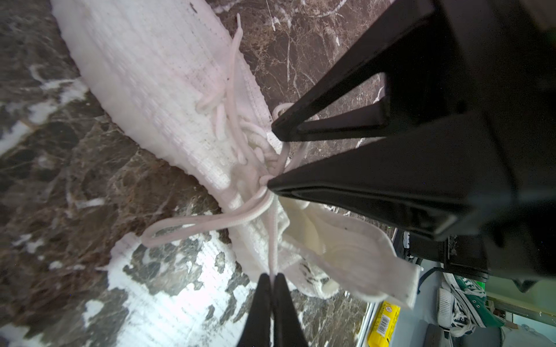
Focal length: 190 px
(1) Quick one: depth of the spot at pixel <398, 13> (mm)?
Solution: 71
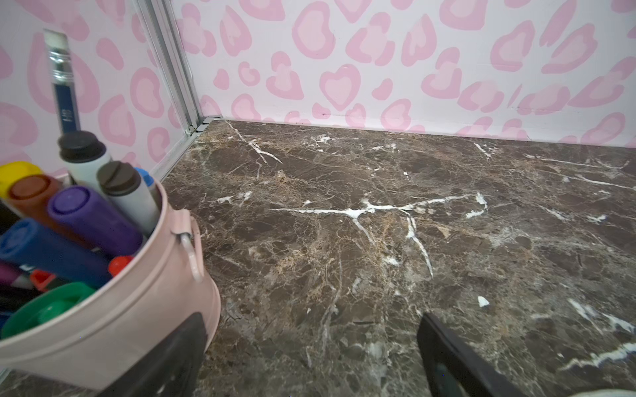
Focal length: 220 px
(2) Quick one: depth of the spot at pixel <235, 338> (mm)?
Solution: 178
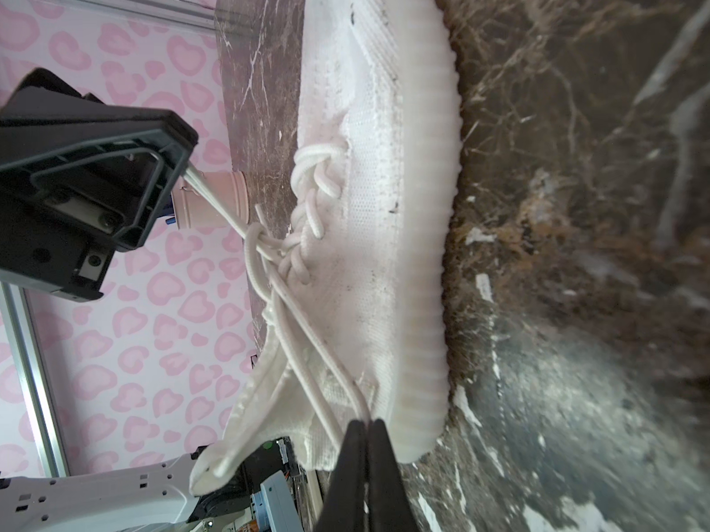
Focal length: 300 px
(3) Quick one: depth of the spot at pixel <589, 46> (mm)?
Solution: 80
